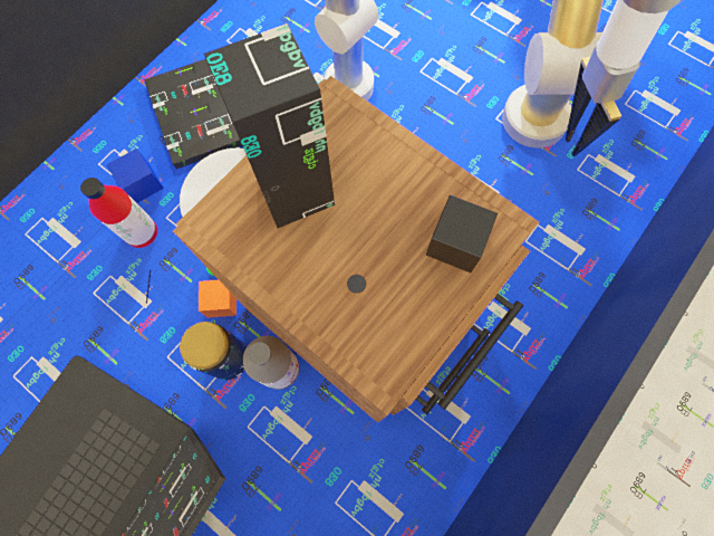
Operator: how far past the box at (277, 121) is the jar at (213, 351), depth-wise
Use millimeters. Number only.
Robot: 332
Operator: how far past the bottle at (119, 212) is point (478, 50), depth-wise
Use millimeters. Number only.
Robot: 241
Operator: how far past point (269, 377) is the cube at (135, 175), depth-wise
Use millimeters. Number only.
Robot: 177
